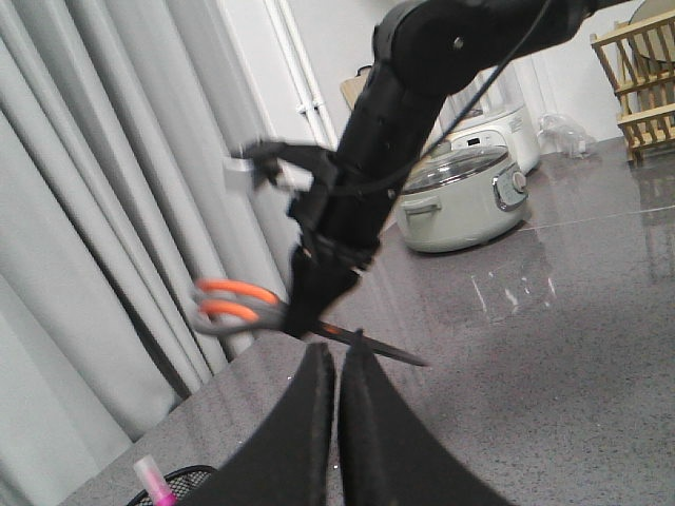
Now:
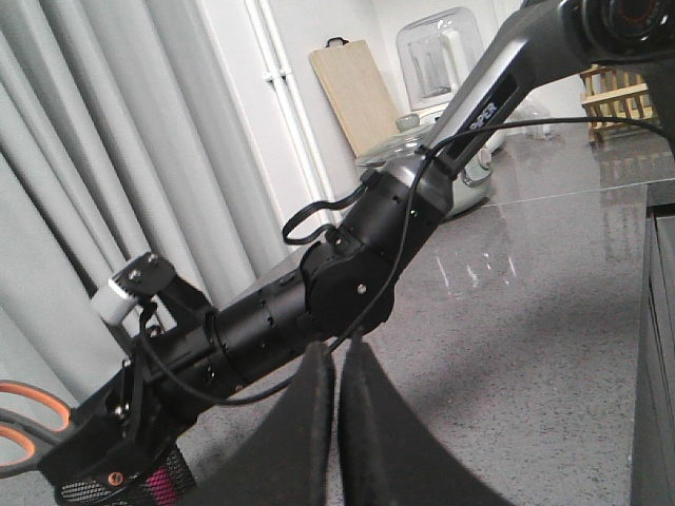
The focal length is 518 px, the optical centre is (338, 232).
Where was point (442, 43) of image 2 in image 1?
hidden
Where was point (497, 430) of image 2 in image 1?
[540, 468]
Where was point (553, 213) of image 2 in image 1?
[592, 237]
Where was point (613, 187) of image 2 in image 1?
[654, 208]
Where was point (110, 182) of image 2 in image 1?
[154, 219]
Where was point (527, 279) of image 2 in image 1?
[567, 308]
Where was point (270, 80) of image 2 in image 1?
[303, 112]
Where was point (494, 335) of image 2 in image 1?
[534, 367]
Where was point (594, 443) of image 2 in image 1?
[640, 483]
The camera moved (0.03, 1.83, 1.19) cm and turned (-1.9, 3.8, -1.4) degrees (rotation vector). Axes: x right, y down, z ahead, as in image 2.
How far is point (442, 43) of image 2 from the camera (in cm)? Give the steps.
In image 1: hidden, so can't triangulate
Depth by eye ≈ 119.4 cm
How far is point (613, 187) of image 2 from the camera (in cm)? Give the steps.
In image 1: (654, 208)
Lens distortion: small
Corrected for the turn = (654, 208) rotated by (1.9, -3.8, 1.4) degrees = (610, 199)
Shift in y = 199 − 187 = 12 px
Pixels from centre = 199 − 232 = -33 px
Depth = (focal length × move down − pixels from centre × move ahead) ÷ shift = (518 × 1.83 − (-33) × 1.19) ÷ 12 = (947.94 − (-39.27)) ÷ 12 = 987.21 ÷ 12 = 82.3 cm
